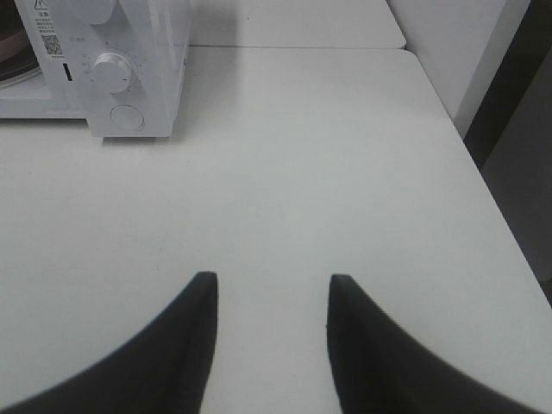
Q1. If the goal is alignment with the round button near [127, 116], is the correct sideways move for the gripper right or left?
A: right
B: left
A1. B: left

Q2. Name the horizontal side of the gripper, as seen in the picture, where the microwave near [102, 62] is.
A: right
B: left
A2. B: left

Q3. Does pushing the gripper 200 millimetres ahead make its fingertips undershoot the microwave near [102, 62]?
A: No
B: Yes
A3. B: Yes

